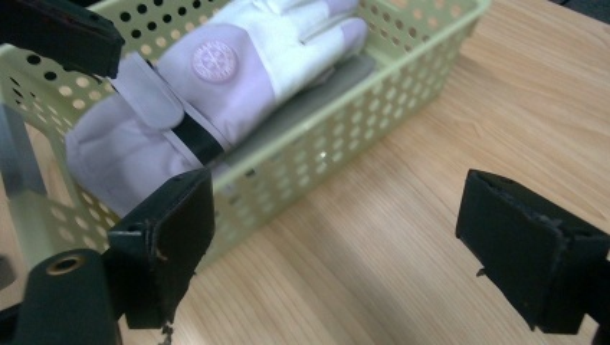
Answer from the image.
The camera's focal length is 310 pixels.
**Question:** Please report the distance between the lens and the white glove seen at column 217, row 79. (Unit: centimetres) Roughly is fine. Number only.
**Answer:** 21

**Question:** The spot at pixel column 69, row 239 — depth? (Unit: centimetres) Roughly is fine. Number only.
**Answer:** 15

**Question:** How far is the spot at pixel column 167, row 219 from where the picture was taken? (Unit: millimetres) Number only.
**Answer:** 68

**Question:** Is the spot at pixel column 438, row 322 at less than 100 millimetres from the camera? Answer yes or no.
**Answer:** no

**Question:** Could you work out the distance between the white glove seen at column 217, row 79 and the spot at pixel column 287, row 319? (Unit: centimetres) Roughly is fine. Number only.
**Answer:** 16

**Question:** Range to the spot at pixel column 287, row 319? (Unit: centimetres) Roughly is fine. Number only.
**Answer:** 19

